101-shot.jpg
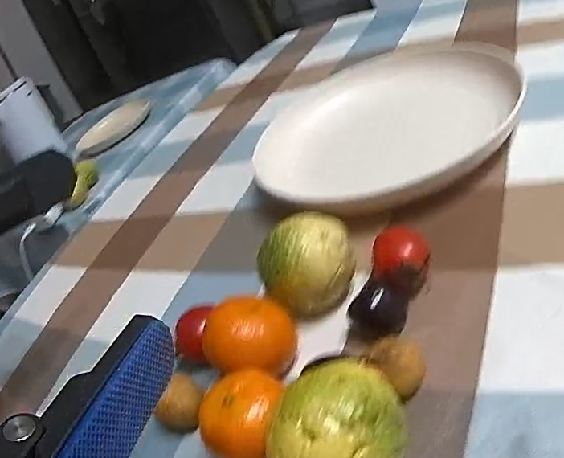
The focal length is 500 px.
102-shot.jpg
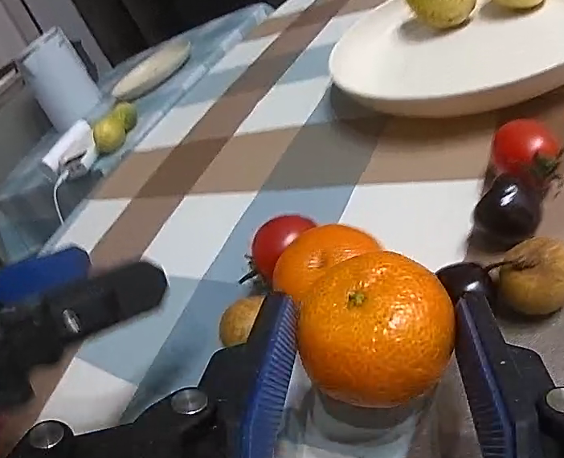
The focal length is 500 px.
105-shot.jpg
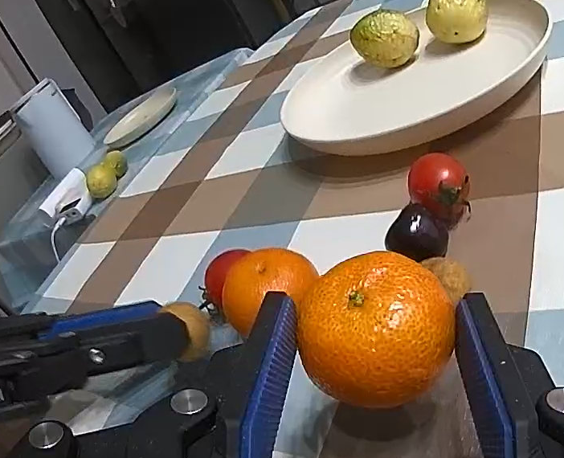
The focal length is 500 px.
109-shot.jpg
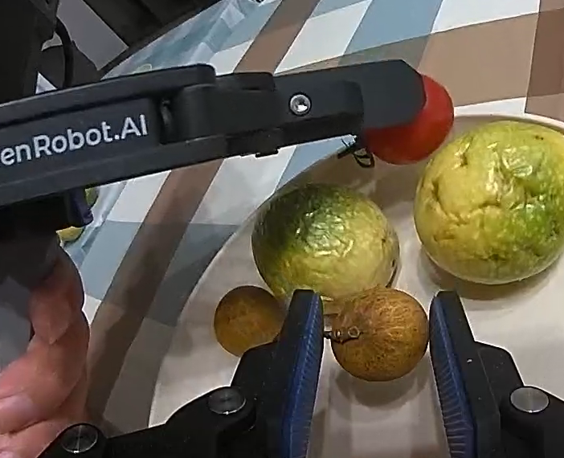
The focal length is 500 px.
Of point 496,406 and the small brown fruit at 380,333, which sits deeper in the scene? small brown fruit at 380,333
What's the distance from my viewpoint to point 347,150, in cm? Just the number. 19.2
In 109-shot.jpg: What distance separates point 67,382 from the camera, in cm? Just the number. 12.8
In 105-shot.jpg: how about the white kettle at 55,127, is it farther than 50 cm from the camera Yes
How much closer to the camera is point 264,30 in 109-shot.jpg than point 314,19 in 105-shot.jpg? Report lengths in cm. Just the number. 22.6
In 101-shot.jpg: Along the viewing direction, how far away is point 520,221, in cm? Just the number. 22.8
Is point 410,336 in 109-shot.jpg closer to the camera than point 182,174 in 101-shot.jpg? Yes
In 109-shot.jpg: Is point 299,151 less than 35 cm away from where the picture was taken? Yes
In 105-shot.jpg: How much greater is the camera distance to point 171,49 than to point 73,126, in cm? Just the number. 127.0
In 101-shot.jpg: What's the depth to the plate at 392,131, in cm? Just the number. 34.6
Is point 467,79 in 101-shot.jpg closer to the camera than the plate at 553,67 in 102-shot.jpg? No
